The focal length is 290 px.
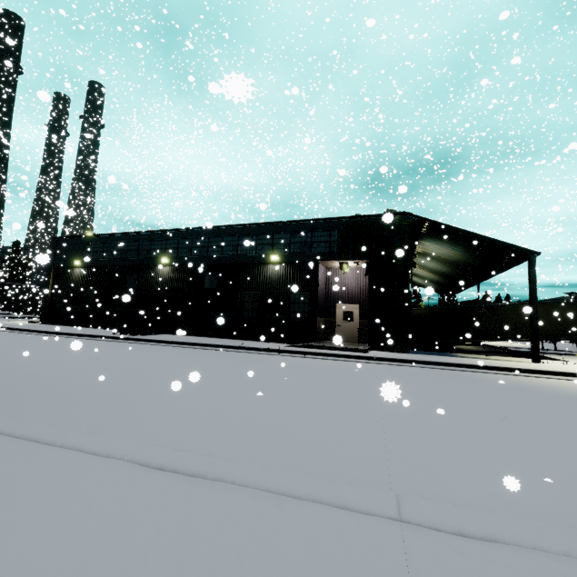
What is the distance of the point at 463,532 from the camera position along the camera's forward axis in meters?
2.10

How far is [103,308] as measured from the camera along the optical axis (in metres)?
23.7

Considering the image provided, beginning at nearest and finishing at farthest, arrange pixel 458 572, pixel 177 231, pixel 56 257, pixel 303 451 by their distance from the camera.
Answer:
1. pixel 458 572
2. pixel 303 451
3. pixel 177 231
4. pixel 56 257

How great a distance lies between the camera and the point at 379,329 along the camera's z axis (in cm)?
1647

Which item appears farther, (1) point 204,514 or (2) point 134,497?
(2) point 134,497

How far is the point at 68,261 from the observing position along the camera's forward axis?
25.8 m

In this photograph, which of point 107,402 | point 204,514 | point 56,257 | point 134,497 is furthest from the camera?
point 56,257

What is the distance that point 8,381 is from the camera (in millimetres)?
6845

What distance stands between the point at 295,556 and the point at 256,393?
5.07 meters

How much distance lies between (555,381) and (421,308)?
12783mm

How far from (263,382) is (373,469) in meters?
4.88

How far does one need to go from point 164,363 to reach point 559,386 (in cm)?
1343

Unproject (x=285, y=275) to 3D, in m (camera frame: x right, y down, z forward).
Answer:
(-0.18, -0.82, 18.75)

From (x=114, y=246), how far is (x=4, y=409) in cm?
2235

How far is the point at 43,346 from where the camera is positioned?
1323cm

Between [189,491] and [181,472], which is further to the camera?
[181,472]

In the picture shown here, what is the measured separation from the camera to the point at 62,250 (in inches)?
1033

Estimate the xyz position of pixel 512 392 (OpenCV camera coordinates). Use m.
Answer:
(6.47, 2.99, 8.38)

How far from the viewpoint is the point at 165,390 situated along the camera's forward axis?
6719 mm

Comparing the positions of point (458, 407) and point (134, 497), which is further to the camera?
point (458, 407)

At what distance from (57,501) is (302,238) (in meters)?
17.5

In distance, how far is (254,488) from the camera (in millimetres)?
2519

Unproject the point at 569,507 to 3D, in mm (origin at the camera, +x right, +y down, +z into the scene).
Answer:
(2840, 2215, 2941)
